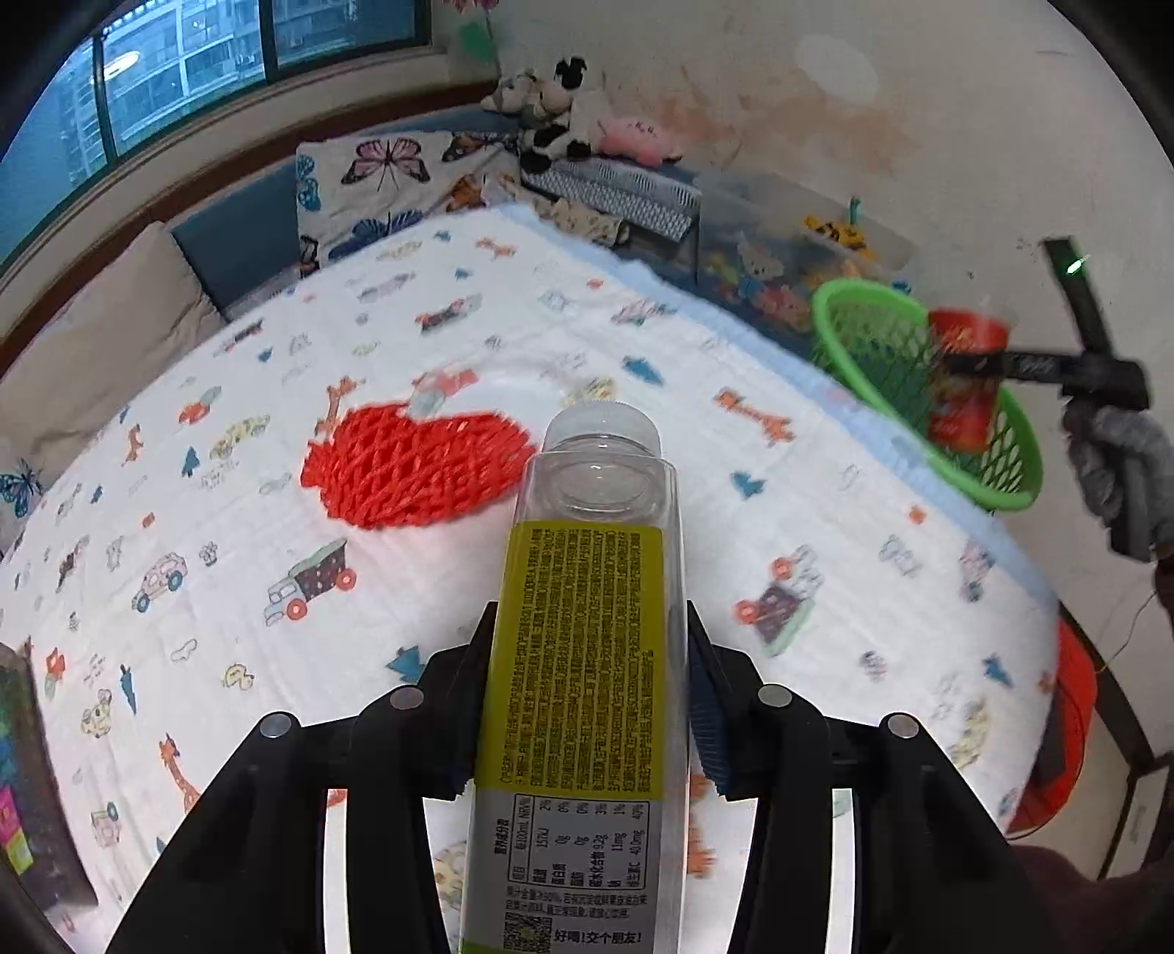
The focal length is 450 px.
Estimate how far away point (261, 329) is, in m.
0.304
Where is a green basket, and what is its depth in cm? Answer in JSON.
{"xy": [874, 343], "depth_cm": 40.2}
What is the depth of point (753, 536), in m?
0.206
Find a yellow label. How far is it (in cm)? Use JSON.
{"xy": [572, 720], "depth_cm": 8.2}
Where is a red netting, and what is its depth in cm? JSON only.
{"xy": [389, 468], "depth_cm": 17.2}
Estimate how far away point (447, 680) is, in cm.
8.5
